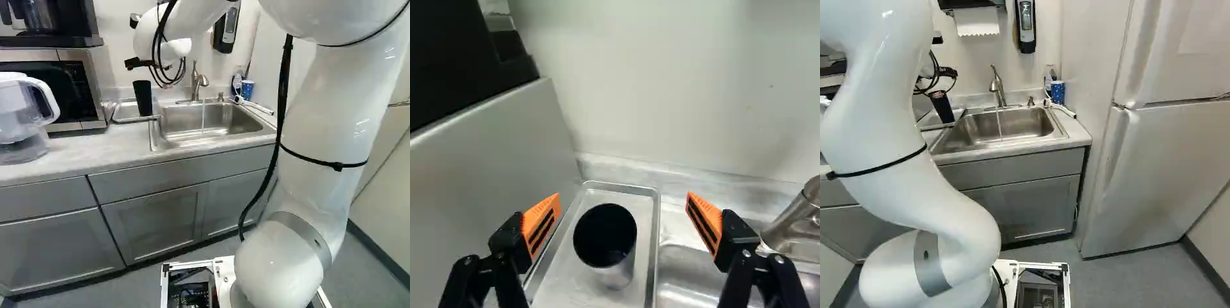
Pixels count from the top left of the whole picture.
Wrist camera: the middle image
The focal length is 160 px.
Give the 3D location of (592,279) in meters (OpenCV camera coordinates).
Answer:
(-0.045, 0.250, 0.305)

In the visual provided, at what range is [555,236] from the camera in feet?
1.186

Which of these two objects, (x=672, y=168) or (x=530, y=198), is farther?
(x=672, y=168)

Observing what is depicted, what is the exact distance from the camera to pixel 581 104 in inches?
15.49

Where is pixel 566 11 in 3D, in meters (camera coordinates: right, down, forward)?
(-0.085, -0.250, 0.288)

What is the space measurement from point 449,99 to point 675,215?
0.463m

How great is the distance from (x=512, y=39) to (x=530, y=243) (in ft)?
0.939

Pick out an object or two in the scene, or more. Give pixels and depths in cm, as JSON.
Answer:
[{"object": "black cup", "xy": [605, 243], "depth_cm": 30.0}, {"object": "metal tray", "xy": [642, 224], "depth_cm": 38.5}]

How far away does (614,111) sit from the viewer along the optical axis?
37.6 cm

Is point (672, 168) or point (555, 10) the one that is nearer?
point (555, 10)

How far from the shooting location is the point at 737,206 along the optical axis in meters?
0.391

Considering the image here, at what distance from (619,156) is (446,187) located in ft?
1.128

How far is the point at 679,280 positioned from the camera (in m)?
0.297

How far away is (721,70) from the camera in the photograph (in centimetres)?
26.6

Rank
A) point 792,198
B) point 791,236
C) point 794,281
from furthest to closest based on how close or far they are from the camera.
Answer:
point 792,198
point 791,236
point 794,281

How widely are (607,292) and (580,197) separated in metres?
0.232

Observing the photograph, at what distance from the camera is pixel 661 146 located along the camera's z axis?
392 millimetres

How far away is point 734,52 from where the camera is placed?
0.811 ft
